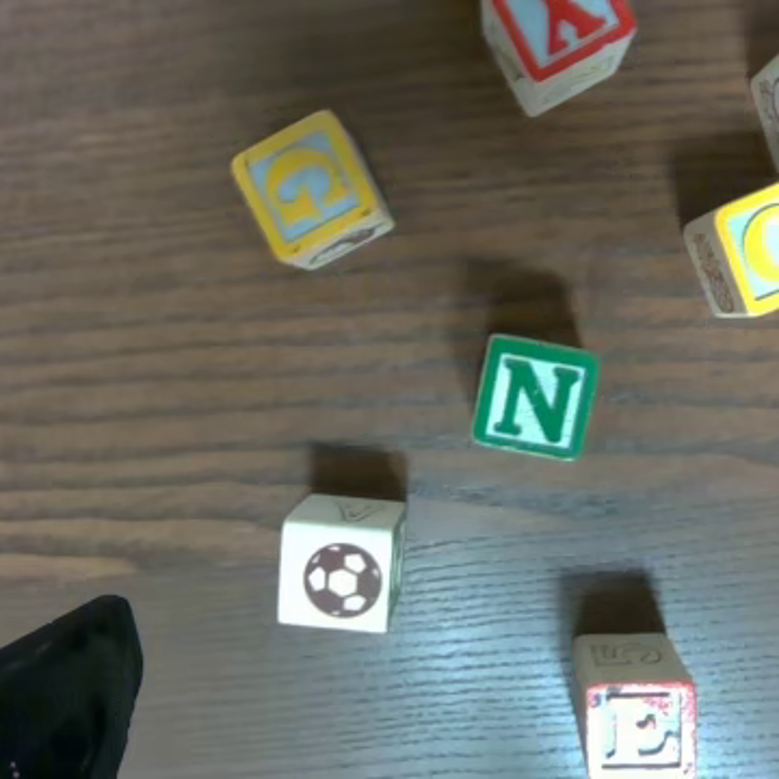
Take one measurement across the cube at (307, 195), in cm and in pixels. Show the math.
Real size ≈ 3.1 cm
Endpoints: (259, 221), (364, 165)
Apparent size = √((364 - 259)² + (221 - 165)²) = 119 px
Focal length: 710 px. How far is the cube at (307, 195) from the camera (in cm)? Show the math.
Distance from the camera = focal length · real size / apparent size = 710 · 3.1 / 119 = 18.5 cm
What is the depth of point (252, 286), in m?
0.21
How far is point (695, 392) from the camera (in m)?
0.21
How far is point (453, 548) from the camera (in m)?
0.22
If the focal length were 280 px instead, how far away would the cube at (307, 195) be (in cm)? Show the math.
Distance from the camera = focal length · real size / apparent size = 280 · 3.1 / 119 = 7.3 cm
